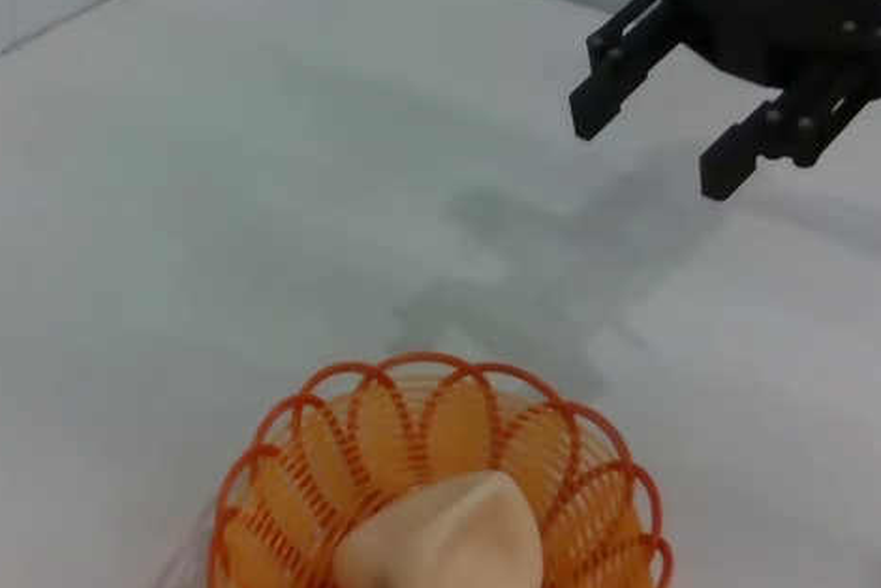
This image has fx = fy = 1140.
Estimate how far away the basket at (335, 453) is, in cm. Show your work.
True size ≈ 14.0 cm
Opposite edges: (213, 540), (665, 540)
Apparent size = 665 - 213 = 452 px
Depth = focal length × true size / apparent size = 1140 × 14.0 / 452 = 35.3 cm
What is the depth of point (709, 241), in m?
0.618
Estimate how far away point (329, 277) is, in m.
0.527
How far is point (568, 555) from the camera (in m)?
0.378
